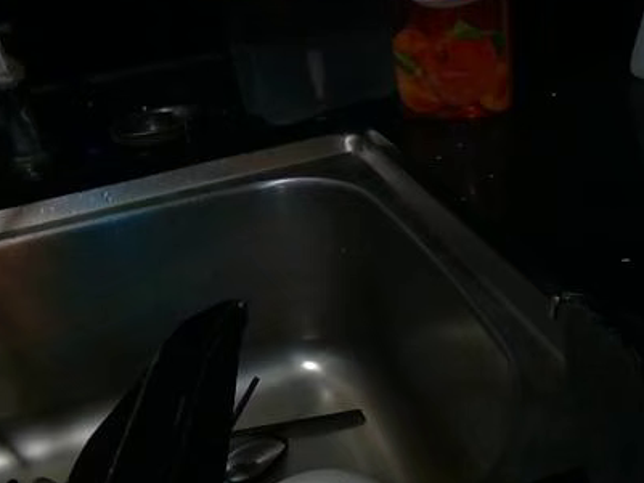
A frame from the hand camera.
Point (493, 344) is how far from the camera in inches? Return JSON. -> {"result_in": 12.4}
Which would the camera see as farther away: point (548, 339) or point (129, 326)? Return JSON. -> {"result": "point (129, 326)"}
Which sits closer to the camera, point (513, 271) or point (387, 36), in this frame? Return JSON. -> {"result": "point (513, 271)"}
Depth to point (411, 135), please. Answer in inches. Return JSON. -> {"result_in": 19.4}
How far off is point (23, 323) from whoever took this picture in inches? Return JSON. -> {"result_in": 21.2}
